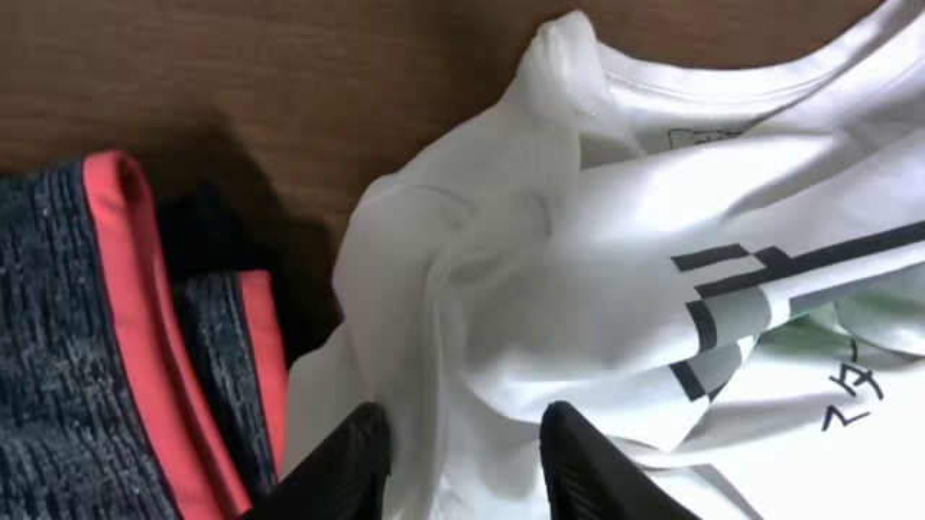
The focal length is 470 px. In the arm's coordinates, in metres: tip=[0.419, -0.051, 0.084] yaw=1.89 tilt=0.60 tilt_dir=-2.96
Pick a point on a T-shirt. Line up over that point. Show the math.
T-shirt: pixel (607, 217)
Where the gripper would land: (440, 376)
Error right in the picture ≈ 0.054 m
Error up in the picture ≈ 0.057 m
Picture right, in the arm's axes = (cos(yaw), sin(yaw)) = (cos(1.89), sin(1.89)) = (-0.314, 0.949)
Picture up, in the arm's axes = (-sin(yaw), cos(yaw)) = (-0.949, -0.314)
Move = error right · picture right + error up · picture up = 0.054 · (-0.314, 0.949) + 0.057 · (-0.949, -0.314) = (-0.071, 0.033) m
Target = tip + move = (0.419, -0.051) + (-0.071, 0.033) = (0.348, -0.018) m
Length of the move = √((-0.071)² + 0.033²) = 0.078 m
Already lined up (within 0.02 m)? 0.078 ≥ 0.02, so no
